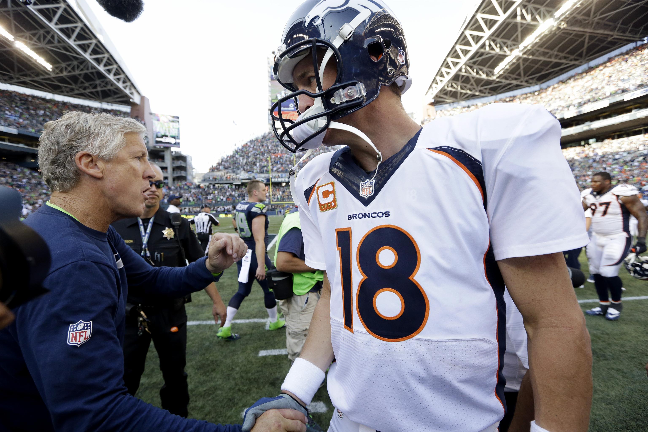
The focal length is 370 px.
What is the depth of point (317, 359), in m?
1.501
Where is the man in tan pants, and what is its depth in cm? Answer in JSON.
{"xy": [300, 284], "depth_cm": 318.4}
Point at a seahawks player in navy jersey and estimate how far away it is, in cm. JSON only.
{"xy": [254, 258], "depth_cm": 458.5}
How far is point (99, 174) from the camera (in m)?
1.656
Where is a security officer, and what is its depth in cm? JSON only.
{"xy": [161, 308], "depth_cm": 261.7}
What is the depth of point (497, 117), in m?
1.214
